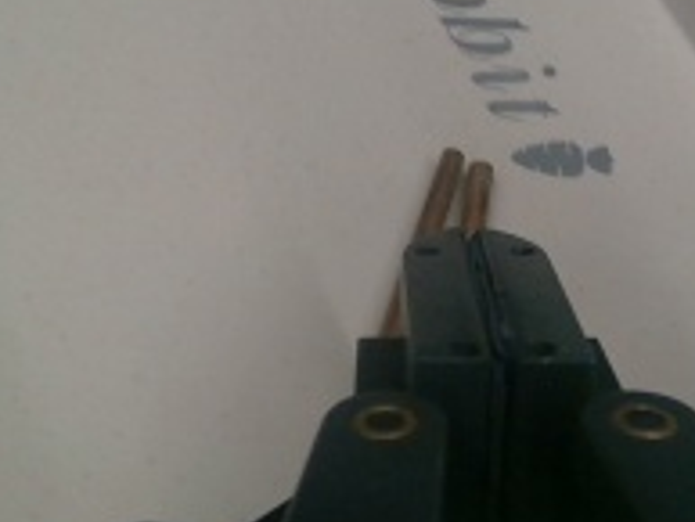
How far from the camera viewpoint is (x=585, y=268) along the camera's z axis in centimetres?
14.4

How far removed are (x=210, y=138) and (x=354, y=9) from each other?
4.4 cm

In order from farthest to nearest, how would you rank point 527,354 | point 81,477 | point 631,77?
1. point 631,77
2. point 81,477
3. point 527,354

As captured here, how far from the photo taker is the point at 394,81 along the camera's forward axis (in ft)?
0.528

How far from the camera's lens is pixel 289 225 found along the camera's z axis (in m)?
0.148

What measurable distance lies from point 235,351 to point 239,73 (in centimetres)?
5.9

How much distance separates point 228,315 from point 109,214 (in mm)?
31

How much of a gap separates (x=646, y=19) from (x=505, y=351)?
0.390ft

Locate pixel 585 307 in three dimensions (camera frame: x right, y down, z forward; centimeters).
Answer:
(4.4, 0.9, 14.1)

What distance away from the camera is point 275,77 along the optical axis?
161mm

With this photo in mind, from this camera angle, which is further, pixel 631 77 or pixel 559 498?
pixel 631 77

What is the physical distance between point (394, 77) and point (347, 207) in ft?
0.104

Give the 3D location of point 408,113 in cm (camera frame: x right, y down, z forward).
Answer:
(1.3, -3.0, 15.8)

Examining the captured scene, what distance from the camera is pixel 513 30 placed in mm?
166

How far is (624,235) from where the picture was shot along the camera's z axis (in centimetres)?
14.7

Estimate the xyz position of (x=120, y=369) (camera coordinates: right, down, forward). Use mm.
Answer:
(-39, 18, 137)

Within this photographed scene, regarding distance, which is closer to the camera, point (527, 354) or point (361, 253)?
point (527, 354)

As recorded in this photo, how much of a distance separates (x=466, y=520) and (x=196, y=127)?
0.337 ft

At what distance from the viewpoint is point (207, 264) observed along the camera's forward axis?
0.475 ft

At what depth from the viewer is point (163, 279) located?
0.472 feet

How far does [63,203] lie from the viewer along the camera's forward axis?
5.91 inches

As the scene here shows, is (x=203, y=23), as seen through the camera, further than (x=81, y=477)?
Yes

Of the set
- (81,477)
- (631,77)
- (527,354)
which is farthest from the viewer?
(631,77)
